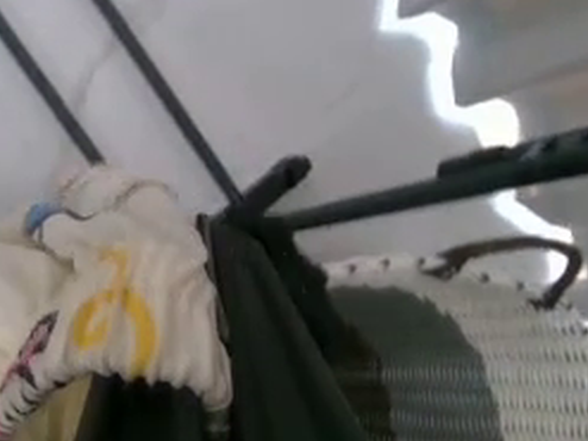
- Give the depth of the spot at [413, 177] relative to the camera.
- Around 131.3 cm
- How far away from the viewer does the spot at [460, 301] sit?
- Around 82.2 cm
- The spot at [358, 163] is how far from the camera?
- Around 125.3 cm
